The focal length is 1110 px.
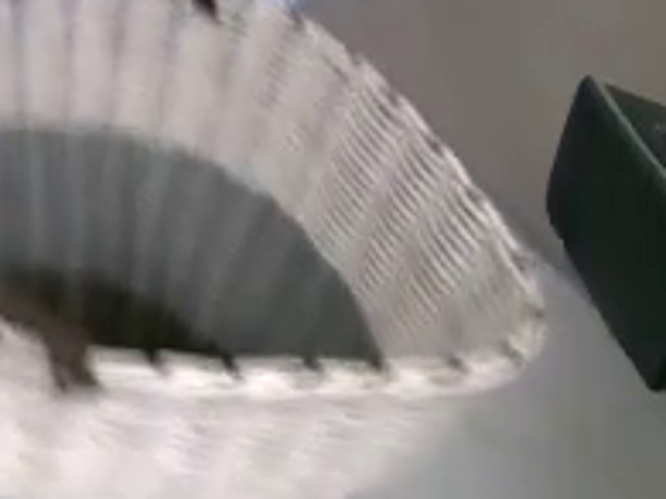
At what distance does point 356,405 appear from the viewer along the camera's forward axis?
0.541 metres

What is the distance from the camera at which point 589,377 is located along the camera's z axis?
3.911 ft

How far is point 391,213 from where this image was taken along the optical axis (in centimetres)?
69.0

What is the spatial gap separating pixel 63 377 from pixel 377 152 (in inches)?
10.66

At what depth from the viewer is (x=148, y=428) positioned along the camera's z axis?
525 millimetres

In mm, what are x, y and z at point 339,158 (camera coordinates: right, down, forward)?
(2, -57, 714)

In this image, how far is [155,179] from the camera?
2.672 ft

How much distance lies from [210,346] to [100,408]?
0.361 meters

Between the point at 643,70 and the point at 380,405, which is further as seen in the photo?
the point at 643,70

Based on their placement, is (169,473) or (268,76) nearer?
(169,473)

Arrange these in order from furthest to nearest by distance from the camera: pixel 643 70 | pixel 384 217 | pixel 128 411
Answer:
pixel 643 70 > pixel 384 217 > pixel 128 411

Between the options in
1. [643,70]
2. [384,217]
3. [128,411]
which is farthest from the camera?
[643,70]

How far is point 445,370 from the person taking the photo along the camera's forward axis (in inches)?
21.80

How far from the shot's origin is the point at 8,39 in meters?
0.753

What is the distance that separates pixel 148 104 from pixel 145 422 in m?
0.327

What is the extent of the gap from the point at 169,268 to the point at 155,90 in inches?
5.73

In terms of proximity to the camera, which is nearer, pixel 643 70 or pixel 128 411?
pixel 128 411

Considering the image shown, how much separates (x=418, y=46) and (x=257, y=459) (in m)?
0.972

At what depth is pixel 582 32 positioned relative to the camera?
127.9cm

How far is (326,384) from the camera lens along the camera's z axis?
52.4 cm

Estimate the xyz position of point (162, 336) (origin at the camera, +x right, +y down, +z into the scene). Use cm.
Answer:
(-13.6, 6.9, 88.6)

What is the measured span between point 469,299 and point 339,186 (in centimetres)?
12.6

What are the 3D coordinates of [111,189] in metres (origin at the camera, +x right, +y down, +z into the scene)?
(-0.166, -0.044, 0.825)
